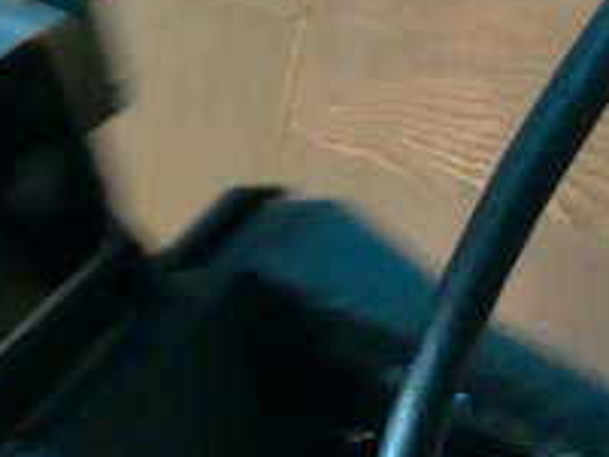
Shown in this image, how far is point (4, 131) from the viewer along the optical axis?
0.131 meters

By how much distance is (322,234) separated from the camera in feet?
0.579

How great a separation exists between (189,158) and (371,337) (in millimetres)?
914

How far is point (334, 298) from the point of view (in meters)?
0.165

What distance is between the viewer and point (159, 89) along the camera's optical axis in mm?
1037

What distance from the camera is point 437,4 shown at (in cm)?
79.7

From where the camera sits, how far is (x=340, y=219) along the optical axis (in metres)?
0.179

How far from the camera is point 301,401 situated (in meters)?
0.180

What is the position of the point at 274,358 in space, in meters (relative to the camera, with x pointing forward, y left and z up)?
(0.175, 0.005, -0.023)

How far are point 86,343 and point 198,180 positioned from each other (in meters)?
0.917

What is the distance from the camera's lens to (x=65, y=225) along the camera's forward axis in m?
0.148

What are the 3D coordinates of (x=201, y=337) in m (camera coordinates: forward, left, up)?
(0.163, 0.017, -0.018)

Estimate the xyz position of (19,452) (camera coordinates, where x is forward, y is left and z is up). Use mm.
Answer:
(151, 43, -34)

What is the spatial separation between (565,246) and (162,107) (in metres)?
0.553

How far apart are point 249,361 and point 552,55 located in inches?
20.64

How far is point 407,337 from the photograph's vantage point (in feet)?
0.518

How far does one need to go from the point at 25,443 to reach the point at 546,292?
1.654 feet

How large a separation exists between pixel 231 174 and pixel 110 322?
92.4 centimetres

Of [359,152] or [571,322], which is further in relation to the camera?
[359,152]
